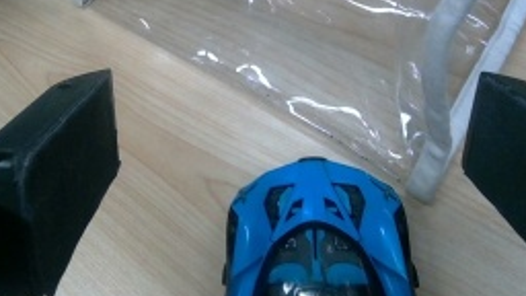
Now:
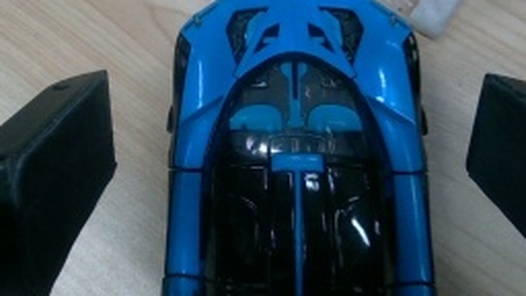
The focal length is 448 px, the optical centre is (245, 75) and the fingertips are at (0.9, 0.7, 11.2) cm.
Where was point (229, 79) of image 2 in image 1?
[267, 242]
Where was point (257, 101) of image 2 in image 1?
[288, 260]
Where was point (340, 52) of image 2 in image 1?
[348, 220]
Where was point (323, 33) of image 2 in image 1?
[335, 205]
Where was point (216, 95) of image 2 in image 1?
[258, 255]
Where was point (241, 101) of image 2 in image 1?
[276, 260]
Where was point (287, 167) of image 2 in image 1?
out of view
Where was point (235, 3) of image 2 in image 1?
[270, 180]
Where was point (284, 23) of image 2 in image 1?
[307, 197]
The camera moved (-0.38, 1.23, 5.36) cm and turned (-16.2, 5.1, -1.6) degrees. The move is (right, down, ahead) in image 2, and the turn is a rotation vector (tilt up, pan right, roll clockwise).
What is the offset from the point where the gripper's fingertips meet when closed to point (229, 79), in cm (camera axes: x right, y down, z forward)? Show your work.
In image 1: (267, 242)
Lens distortion: small
Corrected for the turn = (267, 242) rotated by (16.2, -5.1, 1.6) degrees = (224, 108)
Parallax in y = 108 - 79 = 29 px
Pixels from centre = 108 - 75 = 33 px
Depth = (focal length × move down - pixels from centre × move ahead) / parallax = (448 × 1.23 - 33 × 5.36) / 29 = (551.04 - 176.88) / 29 = 374.16 / 29 = 12.9 cm
Right of the camera = (x - centre x) × depth / focal length = (229 - 245) × 12.9 / 448 = -0.5 cm
Down from the camera = (y - centre y) × depth / focal length = (79 - 75) × 12.9 / 448 = 0.1 cm
Offset = (right, down, depth) - fingertips = (-0.5, 0.1, 12.9) - (0.9, 0.7, 11.2) = (-1.4, -0.6, 1.7) cm
Is that point where the fingertips would close? no
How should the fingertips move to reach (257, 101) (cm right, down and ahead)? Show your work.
In image 1: (288, 260)
Lens distortion: small
Corrected for the turn = (288, 260) rotated by (16.2, -5.1, 1.6) degrees = (243, 124)
Parallax in y = 124 - 101 = 23 px
Pixels from centre = 124 - 75 = 49 px
Depth = (focal length × move down - pixels from centre × move ahead) / parallax = (448 × 1.23 - 49 × 5.36) / 23 = (551.04 - 262.64) / 23 = 288.4 / 23 = 12.5 cm
Right of the camera = (x - centre x) × depth / focal length = (257 - 245) × 12.5 / 448 = 0.3 cm
Down from the camera = (y - centre y) × depth / focal length = (101 - 75) × 12.5 / 448 = 0.7 cm
Offset = (right, down, depth) - fingertips = (0.3, 0.7, 12.5) - (0.9, 0.7, 11.2) = (-0.6, 0.0, 1.3) cm
Is that point where the fingertips would close? maybe
